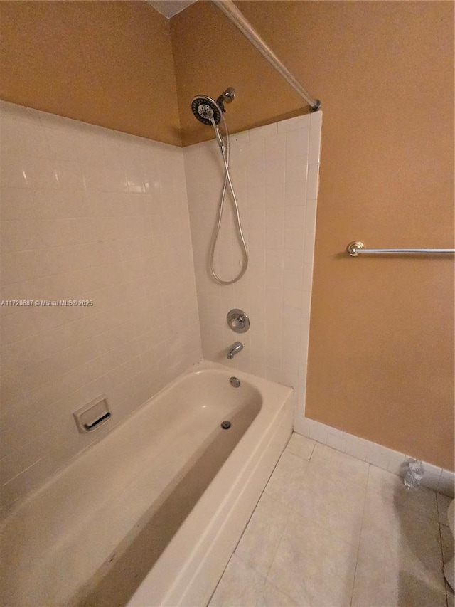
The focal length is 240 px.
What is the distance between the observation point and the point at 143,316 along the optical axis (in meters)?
1.29

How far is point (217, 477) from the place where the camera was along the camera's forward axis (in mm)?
918

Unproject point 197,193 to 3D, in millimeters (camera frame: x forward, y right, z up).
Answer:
(1356, -167, 625)

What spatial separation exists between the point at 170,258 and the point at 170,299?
243mm

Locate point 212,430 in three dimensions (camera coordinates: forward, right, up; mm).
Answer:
(1495, -96, -796)

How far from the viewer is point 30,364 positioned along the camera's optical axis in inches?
35.0

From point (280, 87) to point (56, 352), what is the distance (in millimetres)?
1425

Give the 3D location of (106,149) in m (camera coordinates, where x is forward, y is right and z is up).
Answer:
(1.02, -0.51, 0.65)

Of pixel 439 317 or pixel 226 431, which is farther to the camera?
pixel 226 431

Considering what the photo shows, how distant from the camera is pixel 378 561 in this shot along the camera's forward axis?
94 centimetres

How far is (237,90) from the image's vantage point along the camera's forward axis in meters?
1.09

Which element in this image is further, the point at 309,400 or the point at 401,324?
the point at 309,400

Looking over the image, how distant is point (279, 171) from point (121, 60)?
32.0 inches

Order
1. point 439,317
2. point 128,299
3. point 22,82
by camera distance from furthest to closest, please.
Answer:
1. point 128,299
2. point 439,317
3. point 22,82

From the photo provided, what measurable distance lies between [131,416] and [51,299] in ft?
2.40

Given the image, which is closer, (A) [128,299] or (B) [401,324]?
(B) [401,324]

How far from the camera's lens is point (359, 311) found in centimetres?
109

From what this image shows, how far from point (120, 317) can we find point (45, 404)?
45cm

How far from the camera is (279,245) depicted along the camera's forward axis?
1188mm

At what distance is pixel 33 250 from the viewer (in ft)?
2.80

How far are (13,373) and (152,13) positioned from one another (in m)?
1.65

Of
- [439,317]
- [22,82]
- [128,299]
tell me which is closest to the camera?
[22,82]

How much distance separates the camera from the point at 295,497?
1.16 m
